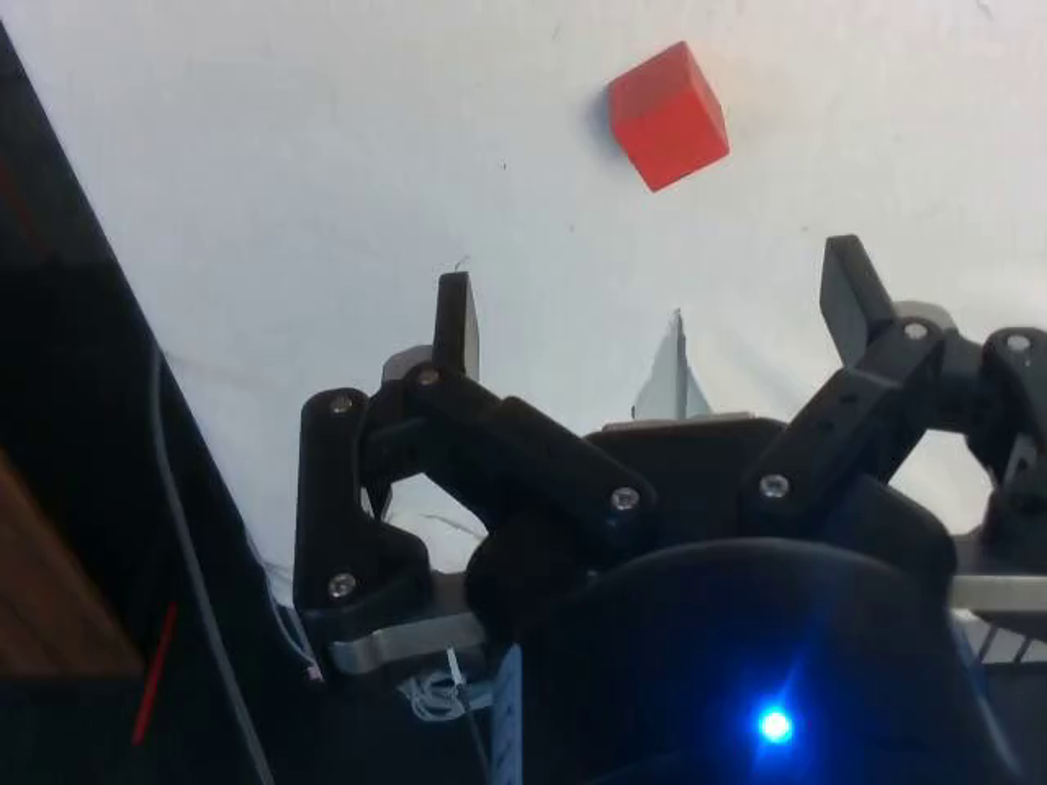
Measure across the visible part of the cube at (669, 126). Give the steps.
True span ≈ 6.6 cm
Edge pixels: (636, 66), (694, 172)
Apparent span = √((694 - 636)² + (172 - 66)²) = 121 px
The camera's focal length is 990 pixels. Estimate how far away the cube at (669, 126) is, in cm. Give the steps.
Depth = focal length · true span / apparent span = 990 · 6.6 / 121 = 54.0 cm
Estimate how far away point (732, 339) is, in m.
0.70
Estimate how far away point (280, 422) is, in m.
0.79
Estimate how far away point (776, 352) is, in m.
0.71
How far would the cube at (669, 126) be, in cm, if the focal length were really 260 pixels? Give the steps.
Depth = focal length · true span / apparent span = 260 · 6.6 / 121 = 14.2 cm
